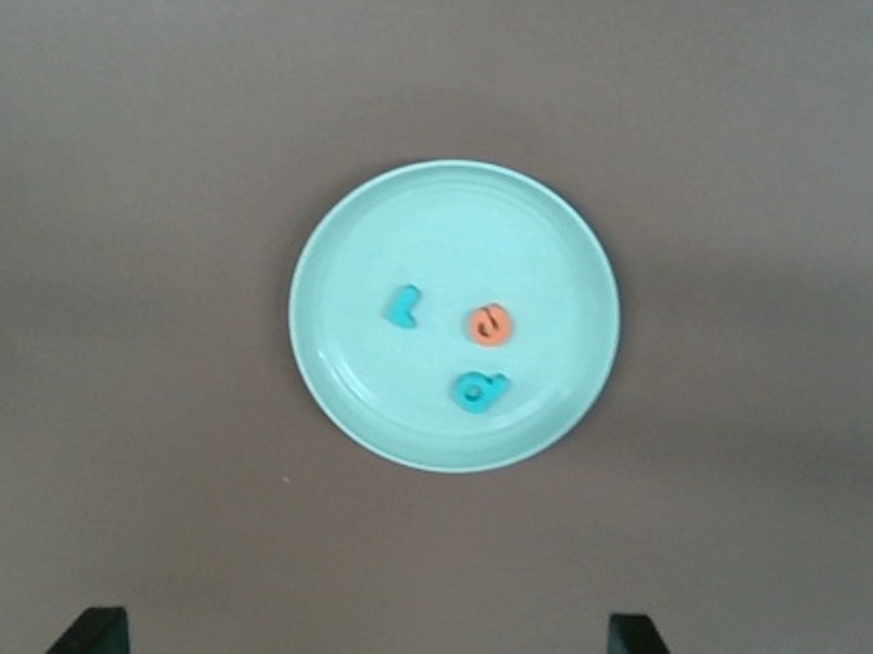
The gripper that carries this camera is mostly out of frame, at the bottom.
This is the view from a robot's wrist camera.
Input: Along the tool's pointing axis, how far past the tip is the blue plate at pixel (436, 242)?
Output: 346 mm
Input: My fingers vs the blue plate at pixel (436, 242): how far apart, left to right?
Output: 18 mm right
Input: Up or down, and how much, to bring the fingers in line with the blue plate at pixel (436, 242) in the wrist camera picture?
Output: 77 mm up
